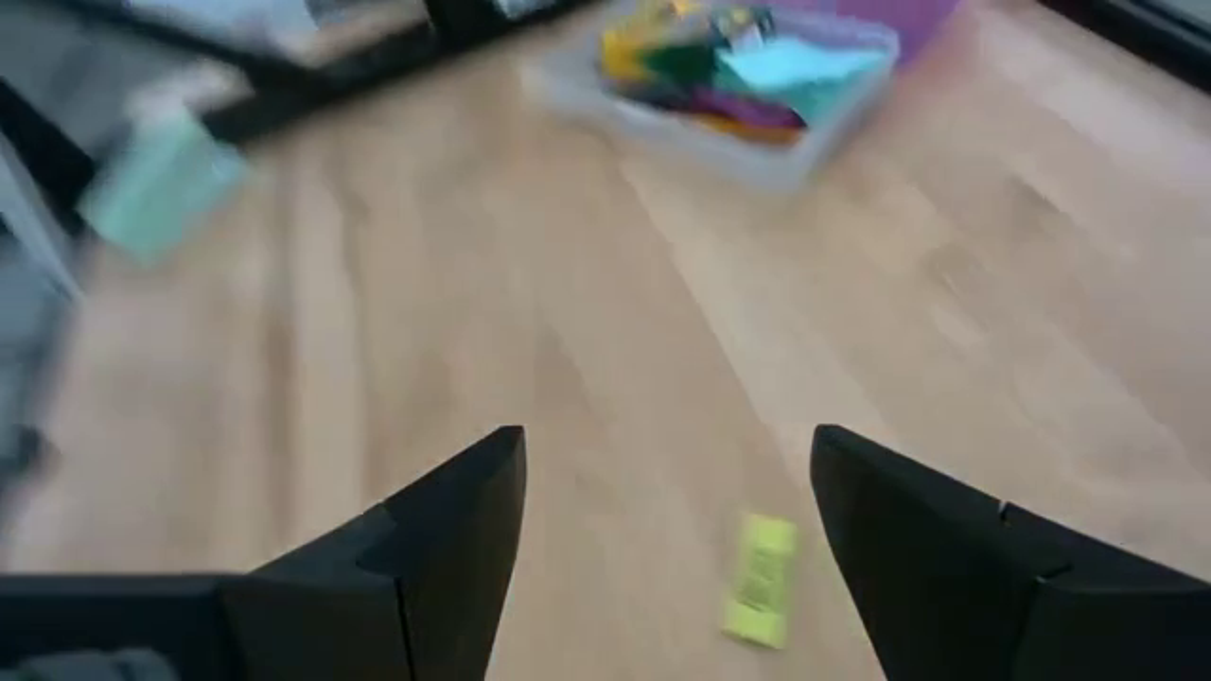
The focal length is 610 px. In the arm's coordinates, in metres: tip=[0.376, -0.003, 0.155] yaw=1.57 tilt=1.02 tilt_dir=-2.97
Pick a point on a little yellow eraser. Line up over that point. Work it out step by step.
Little yellow eraser: at (754, 617)
Where the gripper would land: (744, 630)
Error right in the picture ≈ 0.004 m
Error up in the picture ≈ 0.004 m
Picture right, in the arm's axes = (cos(yaw), sin(yaw)) = (cos(1.57), sin(1.57)) = (0.001, 1.000)
Picture up, in the arm's axes = (-sin(yaw), cos(yaw)) = (-1.000, 0.001)
Move = error right * picture right + error up * picture up = 0.004 * (0.001, 1.000) + 0.004 * (-1.000, 0.001) = (-0.004, 0.004) m
New position = tip + move = (0.376, -0.003) + (-0.004, 0.004) = (0.372, 0.001) m
Distance to move = sqrt((-0.004)^2 + 0.004^2) = 0.006 m
Lined up before moving (within 0.02 m)? 0.006 < 0.02, so yes
